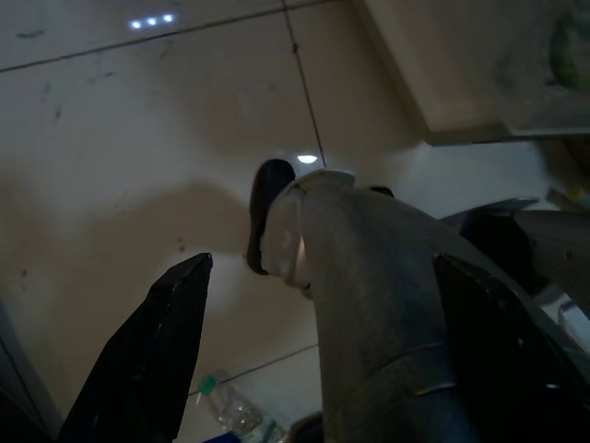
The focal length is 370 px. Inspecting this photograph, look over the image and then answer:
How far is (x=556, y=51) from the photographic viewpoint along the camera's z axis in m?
0.284

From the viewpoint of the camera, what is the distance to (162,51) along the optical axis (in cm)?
53.8

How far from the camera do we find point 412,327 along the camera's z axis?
0.361 ft

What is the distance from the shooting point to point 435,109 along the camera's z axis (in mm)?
562

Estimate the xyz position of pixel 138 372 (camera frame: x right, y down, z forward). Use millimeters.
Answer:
(-29, 27, 67)

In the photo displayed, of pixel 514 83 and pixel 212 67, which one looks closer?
pixel 514 83

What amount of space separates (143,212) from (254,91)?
0.253 metres

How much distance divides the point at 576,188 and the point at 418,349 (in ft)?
2.723

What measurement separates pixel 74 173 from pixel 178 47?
24.0 centimetres

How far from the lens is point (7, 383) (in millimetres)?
540

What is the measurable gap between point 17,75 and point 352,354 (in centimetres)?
61.8

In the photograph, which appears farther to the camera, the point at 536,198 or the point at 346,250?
the point at 536,198

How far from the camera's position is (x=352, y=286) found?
0.473 ft

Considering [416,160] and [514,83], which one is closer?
[514,83]

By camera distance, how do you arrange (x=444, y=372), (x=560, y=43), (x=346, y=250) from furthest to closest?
(x=560, y=43) → (x=346, y=250) → (x=444, y=372)

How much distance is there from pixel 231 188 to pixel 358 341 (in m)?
0.491

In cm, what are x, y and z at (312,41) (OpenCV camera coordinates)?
(2.5, -28.7, 57.9)

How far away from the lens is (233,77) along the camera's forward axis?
0.562 meters

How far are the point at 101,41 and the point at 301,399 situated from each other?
65.9cm

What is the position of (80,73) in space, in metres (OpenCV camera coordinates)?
(-0.312, -0.216, 0.524)

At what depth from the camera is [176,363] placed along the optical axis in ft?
0.273

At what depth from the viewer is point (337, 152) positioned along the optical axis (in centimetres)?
61.0

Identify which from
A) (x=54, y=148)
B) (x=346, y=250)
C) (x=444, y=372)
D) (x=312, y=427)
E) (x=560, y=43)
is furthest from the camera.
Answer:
(x=312, y=427)
